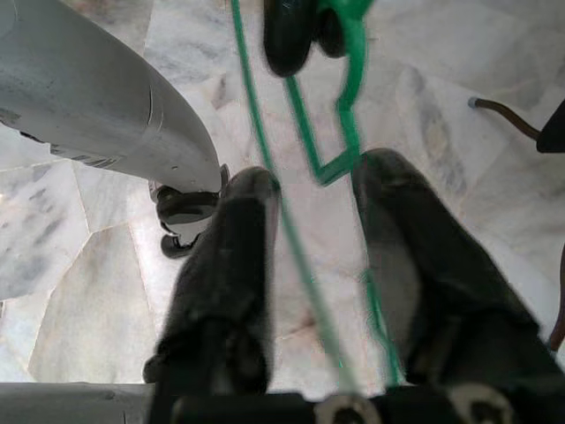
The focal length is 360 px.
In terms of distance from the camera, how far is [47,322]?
740mm

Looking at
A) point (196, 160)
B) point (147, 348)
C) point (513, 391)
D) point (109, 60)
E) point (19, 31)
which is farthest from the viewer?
point (147, 348)

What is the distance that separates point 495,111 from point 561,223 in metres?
0.32

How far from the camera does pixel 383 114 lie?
93.7 cm

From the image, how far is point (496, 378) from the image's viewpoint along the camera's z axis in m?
0.07

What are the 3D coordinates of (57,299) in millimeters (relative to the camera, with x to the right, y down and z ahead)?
(-477, 197, 755)

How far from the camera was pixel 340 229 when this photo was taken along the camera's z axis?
824 millimetres

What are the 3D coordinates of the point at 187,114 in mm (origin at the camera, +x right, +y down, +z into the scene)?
(-80, -79, 303)

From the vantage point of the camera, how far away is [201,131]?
13.14 inches

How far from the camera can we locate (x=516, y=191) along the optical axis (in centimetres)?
87.2

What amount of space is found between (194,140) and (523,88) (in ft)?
3.35

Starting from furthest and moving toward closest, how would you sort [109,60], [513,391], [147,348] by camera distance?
[147,348] → [109,60] → [513,391]

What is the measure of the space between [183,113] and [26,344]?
713 mm

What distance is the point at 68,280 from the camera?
0.77 meters

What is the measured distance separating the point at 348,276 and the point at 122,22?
3.023ft

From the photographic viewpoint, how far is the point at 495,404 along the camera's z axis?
5.8 centimetres

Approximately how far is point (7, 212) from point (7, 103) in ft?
2.63

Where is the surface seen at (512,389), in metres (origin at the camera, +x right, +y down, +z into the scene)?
(0.040, 0.032, 0.062)

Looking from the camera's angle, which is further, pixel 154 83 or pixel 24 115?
pixel 154 83

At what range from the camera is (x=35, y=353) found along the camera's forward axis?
0.72 metres

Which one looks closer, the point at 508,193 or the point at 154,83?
the point at 154,83

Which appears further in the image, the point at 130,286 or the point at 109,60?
the point at 130,286
